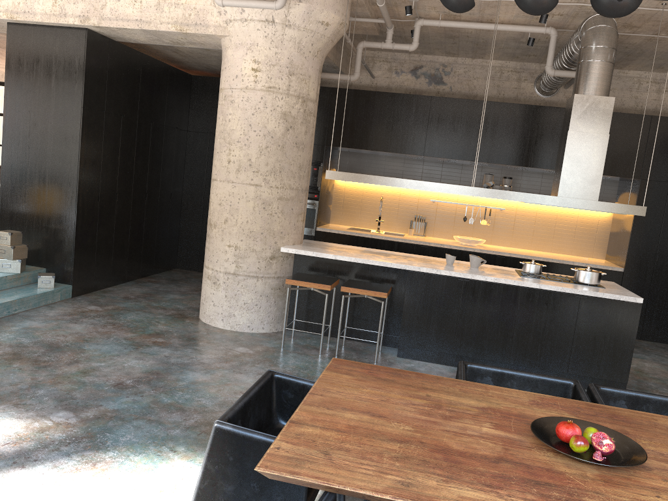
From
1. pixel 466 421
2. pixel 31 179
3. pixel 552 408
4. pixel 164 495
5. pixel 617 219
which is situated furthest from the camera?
pixel 617 219

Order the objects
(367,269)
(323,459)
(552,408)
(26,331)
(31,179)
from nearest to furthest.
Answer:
1. (323,459)
2. (552,408)
3. (26,331)
4. (367,269)
5. (31,179)

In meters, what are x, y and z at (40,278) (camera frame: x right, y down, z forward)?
(-3.22, 0.30, 6.34)

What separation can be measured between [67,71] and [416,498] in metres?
6.23

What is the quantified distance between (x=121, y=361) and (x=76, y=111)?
3114 mm

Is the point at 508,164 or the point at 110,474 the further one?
the point at 508,164

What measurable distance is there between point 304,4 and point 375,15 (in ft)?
6.26

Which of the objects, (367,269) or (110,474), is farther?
(367,269)

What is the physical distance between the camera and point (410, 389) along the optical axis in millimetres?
2807

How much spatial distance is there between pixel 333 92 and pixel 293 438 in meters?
6.99

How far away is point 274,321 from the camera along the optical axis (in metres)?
6.24

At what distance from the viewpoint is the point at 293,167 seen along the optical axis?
6056 millimetres

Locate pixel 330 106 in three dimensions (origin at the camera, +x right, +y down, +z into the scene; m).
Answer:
(-0.05, -2.11, 8.48)

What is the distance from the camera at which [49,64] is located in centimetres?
643

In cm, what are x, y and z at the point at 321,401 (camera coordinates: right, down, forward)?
(-6, 66, 252)

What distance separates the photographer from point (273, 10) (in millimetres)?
5555

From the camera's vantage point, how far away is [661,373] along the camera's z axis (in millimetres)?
6413

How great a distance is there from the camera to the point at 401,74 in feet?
30.3

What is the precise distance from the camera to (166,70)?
8073mm

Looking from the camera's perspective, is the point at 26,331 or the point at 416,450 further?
the point at 26,331

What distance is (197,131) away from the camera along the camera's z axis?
8931mm

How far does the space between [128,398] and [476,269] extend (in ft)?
11.8

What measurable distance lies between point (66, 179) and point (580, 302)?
5605 mm
